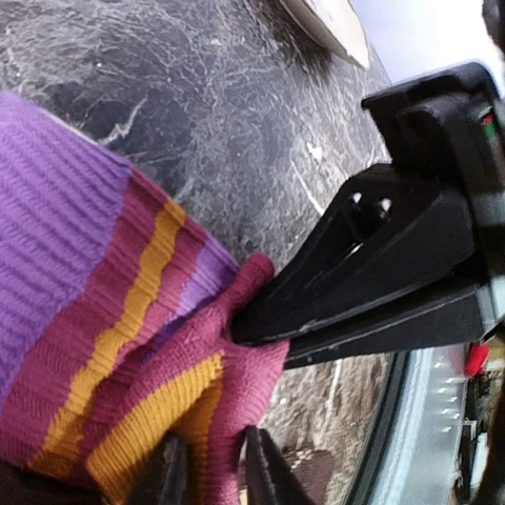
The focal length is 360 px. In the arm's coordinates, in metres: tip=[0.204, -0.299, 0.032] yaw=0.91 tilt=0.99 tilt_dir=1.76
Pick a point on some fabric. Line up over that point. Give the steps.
Fabric: pixel (44, 281)
Where the gripper would land: (215, 442)
Error right in the picture ≈ -0.044 m
Error up in the picture ≈ 0.042 m
Picture right, in the arm's axes = (cos(yaw), sin(yaw)) = (cos(0.91), sin(0.91)) = (0.614, 0.790)
Picture up, in the arm's axes = (-sin(yaw), cos(yaw)) = (-0.790, 0.614)
Move = error right × picture right + error up × picture up = -0.044 × (0.614, 0.790) + 0.042 × (-0.790, 0.614) = (-0.060, -0.009) m
Target = tip + move = (0.204, -0.299) + (-0.060, -0.009) = (0.144, -0.308) m
Length of the move = √((-0.060)² + (-0.009)²) = 0.061 m
Lined up to begin with (within 0.02 m)? 0.061 ≥ 0.02, so no
